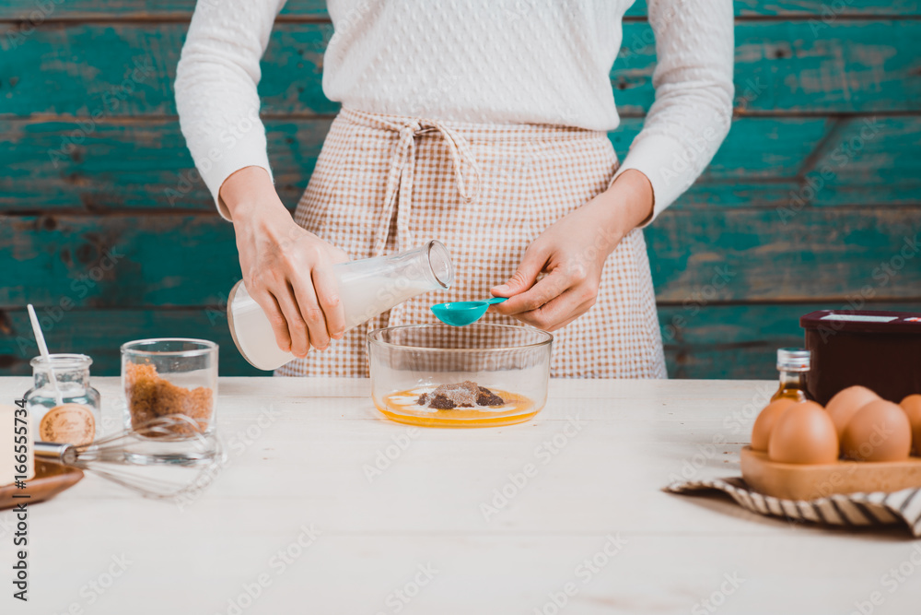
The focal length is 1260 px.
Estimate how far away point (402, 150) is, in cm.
135.9
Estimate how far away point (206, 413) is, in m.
1.001
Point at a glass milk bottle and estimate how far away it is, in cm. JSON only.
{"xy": [355, 297], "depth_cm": 110.7}
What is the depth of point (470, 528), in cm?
87.3
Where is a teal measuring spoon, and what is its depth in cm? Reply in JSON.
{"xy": [463, 311], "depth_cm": 114.8}
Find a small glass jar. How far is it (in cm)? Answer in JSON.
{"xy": [170, 382], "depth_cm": 99.3}
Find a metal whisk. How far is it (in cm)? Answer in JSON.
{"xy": [147, 456], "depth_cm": 97.5}
